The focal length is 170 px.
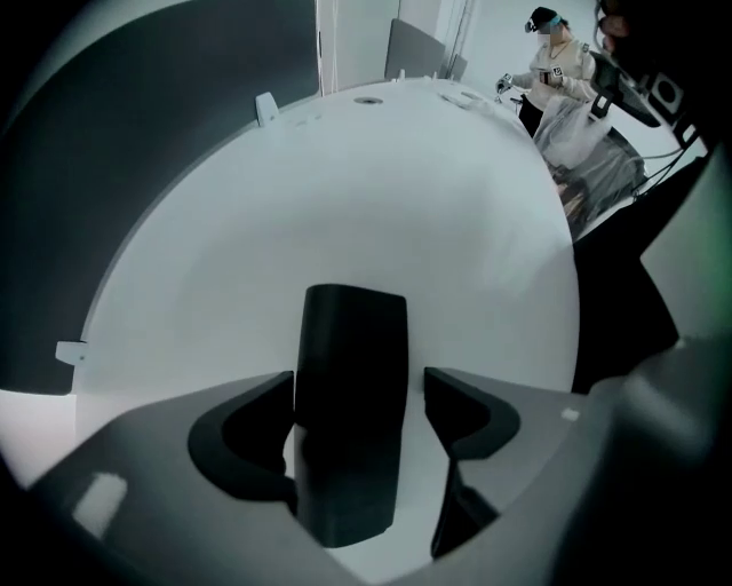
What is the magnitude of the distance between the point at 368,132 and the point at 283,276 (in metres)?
0.19

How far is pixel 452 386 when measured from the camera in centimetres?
7.3

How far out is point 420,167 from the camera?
14.5cm

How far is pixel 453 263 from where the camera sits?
0.12 m

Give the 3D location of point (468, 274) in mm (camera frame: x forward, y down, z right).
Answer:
(117, -13, 76)

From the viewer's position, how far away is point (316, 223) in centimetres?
11.6

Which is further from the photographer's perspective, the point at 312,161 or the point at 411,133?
the point at 411,133

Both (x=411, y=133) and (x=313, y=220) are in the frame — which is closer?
(x=313, y=220)

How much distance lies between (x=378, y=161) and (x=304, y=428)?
0.22 meters

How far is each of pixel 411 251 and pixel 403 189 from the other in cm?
6.3

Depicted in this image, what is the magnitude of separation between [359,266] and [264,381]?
8.6 centimetres

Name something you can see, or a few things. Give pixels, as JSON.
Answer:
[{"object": "black glasses case", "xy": [349, 390]}]

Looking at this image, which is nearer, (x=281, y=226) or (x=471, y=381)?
(x=471, y=381)

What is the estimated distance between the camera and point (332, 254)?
0.11m

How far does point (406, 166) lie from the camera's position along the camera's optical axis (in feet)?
0.47

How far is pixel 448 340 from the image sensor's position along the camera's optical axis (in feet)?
0.34

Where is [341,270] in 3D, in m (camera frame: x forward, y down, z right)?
(0.109, -0.013, -0.016)

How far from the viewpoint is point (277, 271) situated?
0.11 m
